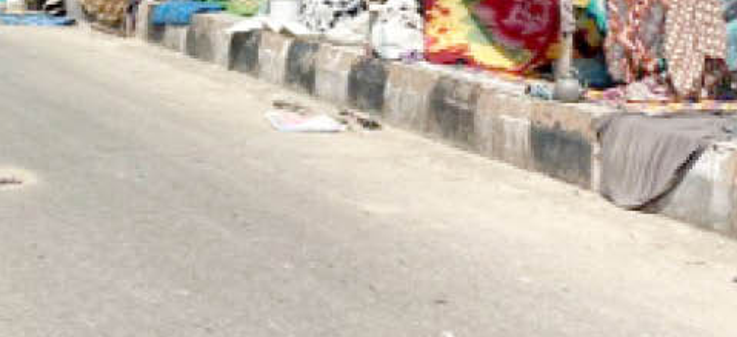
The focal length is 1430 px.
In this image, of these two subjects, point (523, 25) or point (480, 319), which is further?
point (523, 25)

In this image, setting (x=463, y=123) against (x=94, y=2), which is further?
(x=94, y=2)

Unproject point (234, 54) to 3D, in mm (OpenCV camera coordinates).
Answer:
(-1369, -1165, 14608)

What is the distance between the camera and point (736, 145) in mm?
8030

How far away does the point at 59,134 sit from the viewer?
9.65 meters

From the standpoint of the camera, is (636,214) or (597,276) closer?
(597,276)

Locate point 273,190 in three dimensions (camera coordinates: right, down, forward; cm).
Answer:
(-55, 12, 828)

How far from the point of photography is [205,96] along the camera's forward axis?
12558 millimetres

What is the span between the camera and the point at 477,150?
34.0 feet

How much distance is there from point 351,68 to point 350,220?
494cm

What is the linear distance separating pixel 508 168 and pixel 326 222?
8.74 ft

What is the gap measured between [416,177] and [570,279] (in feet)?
8.68

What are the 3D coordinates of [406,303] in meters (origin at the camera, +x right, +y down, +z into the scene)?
(0.16, 0.56, 5.94)

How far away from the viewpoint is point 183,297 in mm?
5764

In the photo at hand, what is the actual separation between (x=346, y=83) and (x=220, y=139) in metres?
2.52

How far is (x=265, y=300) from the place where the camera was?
19.1 ft

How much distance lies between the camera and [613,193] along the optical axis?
28.5 feet

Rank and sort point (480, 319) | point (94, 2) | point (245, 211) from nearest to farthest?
point (480, 319) → point (245, 211) → point (94, 2)

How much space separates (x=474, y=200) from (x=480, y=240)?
1.18m

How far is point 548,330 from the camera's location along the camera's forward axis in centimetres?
571

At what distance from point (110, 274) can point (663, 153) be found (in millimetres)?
3655

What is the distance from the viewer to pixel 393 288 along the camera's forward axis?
6178 millimetres

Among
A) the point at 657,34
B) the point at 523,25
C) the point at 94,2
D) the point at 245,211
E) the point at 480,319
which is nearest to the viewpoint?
the point at 480,319
